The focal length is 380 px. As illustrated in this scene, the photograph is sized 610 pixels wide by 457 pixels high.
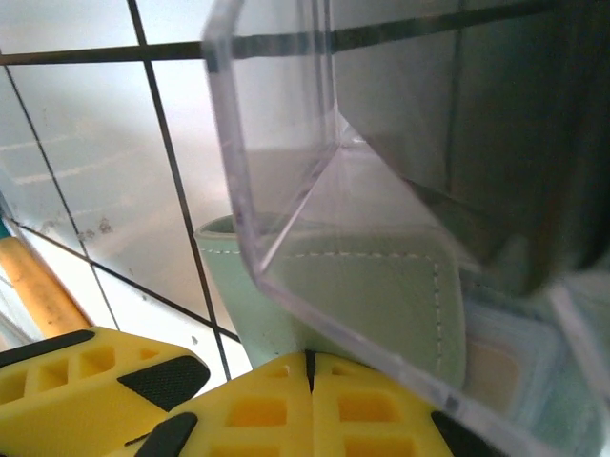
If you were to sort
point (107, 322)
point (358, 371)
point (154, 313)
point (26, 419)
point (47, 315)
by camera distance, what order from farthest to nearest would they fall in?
point (47, 315), point (107, 322), point (154, 313), point (26, 419), point (358, 371)

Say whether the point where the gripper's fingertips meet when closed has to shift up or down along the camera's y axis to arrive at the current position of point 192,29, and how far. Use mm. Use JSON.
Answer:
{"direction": "up", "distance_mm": 76}

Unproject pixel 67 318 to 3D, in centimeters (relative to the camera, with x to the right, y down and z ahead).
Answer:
(-15.0, 5.4, 23.6)

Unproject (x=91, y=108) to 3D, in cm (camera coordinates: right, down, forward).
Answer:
(-6.3, -3.7, 11.1)

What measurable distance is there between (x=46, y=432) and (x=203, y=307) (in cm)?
5.4

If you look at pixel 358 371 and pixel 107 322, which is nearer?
pixel 358 371

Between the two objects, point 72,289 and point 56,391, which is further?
point 72,289

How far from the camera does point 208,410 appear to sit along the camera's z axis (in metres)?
0.06

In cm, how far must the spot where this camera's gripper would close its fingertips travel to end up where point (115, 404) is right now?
6.0

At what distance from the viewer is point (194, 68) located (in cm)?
8.1

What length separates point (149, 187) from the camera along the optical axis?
114 mm

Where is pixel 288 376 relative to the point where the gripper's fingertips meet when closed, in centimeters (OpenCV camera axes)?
(-0.5, -0.5, -1.7)

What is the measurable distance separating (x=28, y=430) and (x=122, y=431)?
0.02 meters

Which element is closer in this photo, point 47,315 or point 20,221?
point 20,221

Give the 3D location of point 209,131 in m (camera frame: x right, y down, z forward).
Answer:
(-0.022, -0.023, 0.087)

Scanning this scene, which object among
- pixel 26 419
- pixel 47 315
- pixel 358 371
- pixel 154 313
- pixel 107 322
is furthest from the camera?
pixel 47 315

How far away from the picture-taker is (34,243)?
8.54 inches

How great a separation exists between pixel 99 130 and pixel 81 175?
31 millimetres

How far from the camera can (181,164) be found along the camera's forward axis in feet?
0.33

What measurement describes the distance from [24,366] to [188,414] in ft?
0.25

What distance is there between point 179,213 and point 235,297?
33mm

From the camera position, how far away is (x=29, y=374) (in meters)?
0.10

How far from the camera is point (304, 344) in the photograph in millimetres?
93

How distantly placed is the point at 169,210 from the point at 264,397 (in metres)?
0.07

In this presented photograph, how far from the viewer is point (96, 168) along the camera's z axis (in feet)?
0.42

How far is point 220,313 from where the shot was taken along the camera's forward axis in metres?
0.13

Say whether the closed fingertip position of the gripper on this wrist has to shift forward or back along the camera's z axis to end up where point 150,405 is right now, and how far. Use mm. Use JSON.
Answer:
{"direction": "forward", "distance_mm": 20}
